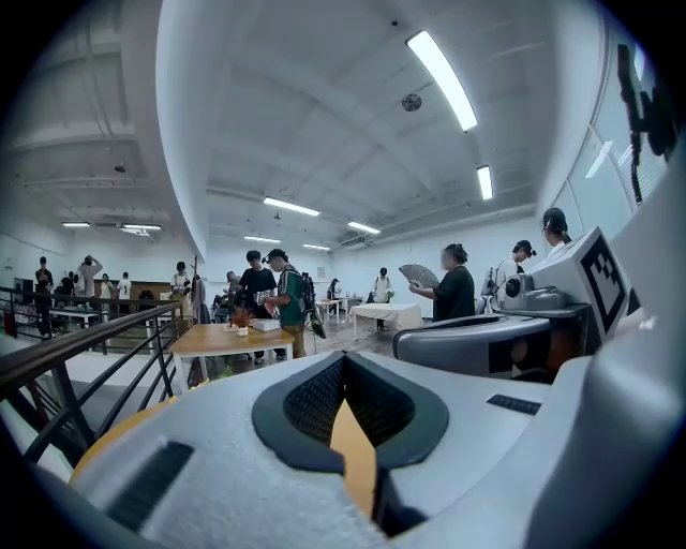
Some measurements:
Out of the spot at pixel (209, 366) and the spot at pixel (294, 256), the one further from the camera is the spot at pixel (294, 256).
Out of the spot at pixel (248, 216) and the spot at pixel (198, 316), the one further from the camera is the spot at pixel (248, 216).
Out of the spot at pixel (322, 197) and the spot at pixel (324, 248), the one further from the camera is the spot at pixel (324, 248).
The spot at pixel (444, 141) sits two hundred twenty-seven centimetres from the camera.
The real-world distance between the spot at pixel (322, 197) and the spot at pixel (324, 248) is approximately two hundred fifty-eight centimetres.
